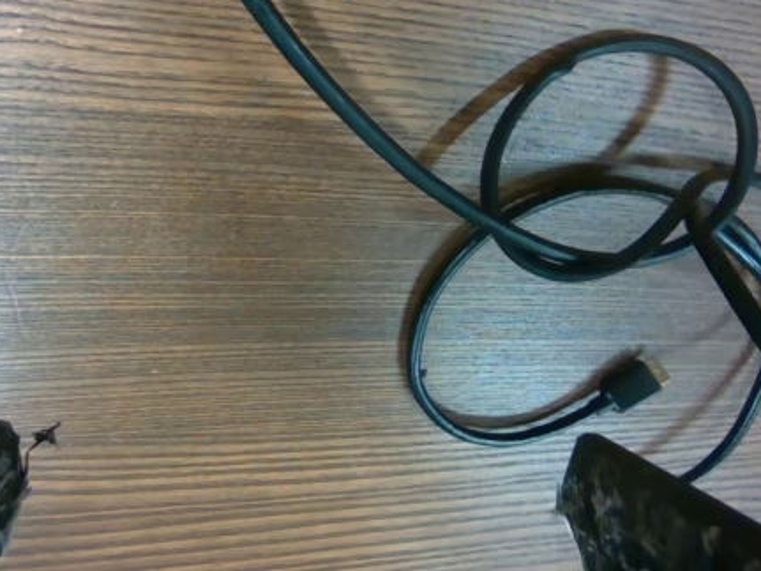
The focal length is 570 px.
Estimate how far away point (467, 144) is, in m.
0.189
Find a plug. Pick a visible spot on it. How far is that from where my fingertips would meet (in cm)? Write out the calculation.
Where the fingertips would meet: pixel (295, 457), depth ≈ 9.5 cm
Plug: pixel (636, 379), depth ≈ 24.4 cm
Ahead = object depth − fingertip depth = 24.4 − 9.5 = 14.9 cm
Right of the fingertips ≈ 14.5 cm
Down from the fingertips ≈ 2.0 cm
Total distance = √(ahead² + right² + down²) = √(14.9² + 14.5² + 2.0²) = 20.9 cm
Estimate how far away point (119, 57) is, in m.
0.156
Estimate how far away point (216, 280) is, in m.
0.190
